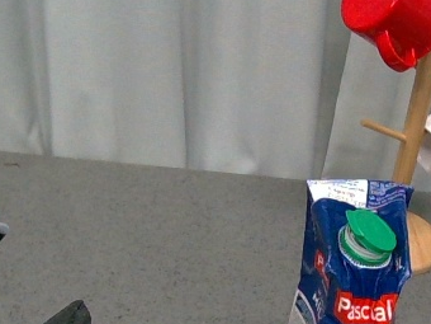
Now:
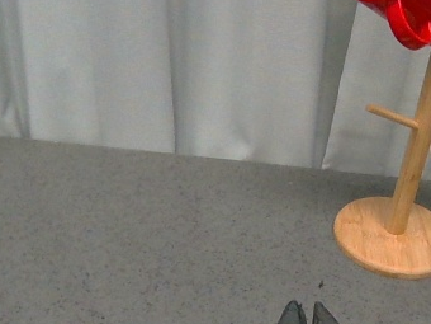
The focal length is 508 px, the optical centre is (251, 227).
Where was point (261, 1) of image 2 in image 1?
[265, 31]
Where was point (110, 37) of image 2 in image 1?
[129, 63]
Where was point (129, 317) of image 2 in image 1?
[152, 308]
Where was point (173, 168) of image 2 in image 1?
[184, 181]
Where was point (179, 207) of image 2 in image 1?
[192, 215]
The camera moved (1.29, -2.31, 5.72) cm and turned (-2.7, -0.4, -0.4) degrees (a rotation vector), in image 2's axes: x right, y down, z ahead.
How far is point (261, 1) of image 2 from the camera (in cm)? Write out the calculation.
Match in image 1: (265, 31)
Lens distortion: small
Without the rotation = (265, 31) rotated by (2.7, 0.4, 0.4) degrees = (270, 3)
Disparity in x = 270 - 261 = 9 px, too small to triangulate
Estimated depth ~ 55.5 cm
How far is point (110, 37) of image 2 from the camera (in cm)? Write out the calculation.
Match in image 1: (129, 63)
Lens distortion: small
Without the rotation = (129, 63) rotated by (2.7, 0.4, 0.4) degrees = (132, 36)
Disparity in x = 132 - 110 = 22 px
Pixels from centre = 132 - 251 = -119 px
Depth = (focal length * move right - pixels from centre * move ahead) / disparity = (508 * 1.29 - (-119) * 5.72) / 22 = (655.32 - (-680.68)) / 22 = 1336 / 22 = 60.7 cm
